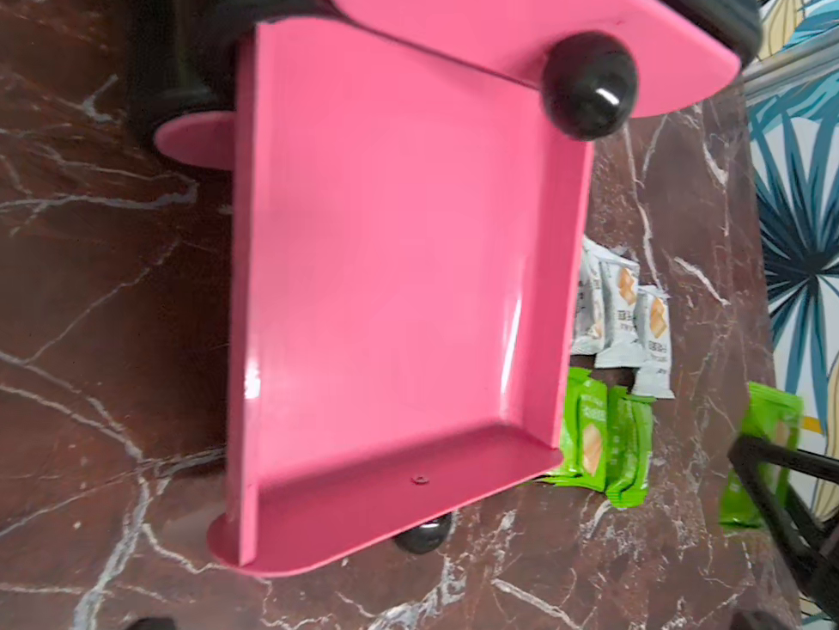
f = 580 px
Q: To be placed on the black knob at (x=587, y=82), does the green cookie packet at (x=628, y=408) have to go down or up in the frame?
A: Up.
Q: Which way, closer to the camera or farther from it, must the green cookie packet be carried to arrive at the black knob?
A: Closer.
Q: Should the black knob go left or right if it is to be horizontally centred in this photo?
A: Left.
Q: Looking at the gripper camera image, is the black knob narrower than 4 cm? (Y/N)
A: Y.
